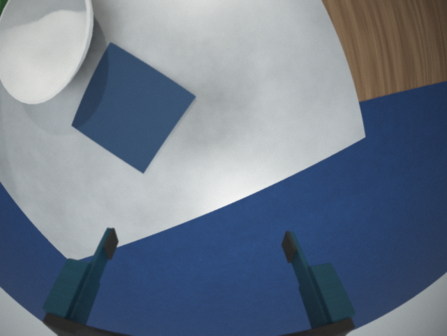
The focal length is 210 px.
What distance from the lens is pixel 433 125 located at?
91.5 centimetres

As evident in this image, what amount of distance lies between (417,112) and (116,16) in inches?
57.91

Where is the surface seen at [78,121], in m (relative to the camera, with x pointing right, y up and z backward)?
(-0.134, 0.044, -0.162)

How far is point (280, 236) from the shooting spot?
3.920 feet

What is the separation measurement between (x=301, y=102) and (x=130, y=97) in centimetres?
14.5

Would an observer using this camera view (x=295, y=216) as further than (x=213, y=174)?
Yes

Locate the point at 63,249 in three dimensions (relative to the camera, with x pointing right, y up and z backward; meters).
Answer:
(-0.246, -0.128, -0.247)

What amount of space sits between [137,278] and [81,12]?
164.8cm

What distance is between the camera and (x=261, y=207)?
3.557 ft

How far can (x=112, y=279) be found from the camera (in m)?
1.370

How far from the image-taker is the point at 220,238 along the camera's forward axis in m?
1.175

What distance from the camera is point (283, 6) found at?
0.133 m

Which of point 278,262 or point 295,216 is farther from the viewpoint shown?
point 278,262

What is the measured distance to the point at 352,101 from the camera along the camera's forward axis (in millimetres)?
172

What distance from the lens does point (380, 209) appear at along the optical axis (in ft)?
3.867

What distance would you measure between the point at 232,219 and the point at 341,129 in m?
0.978
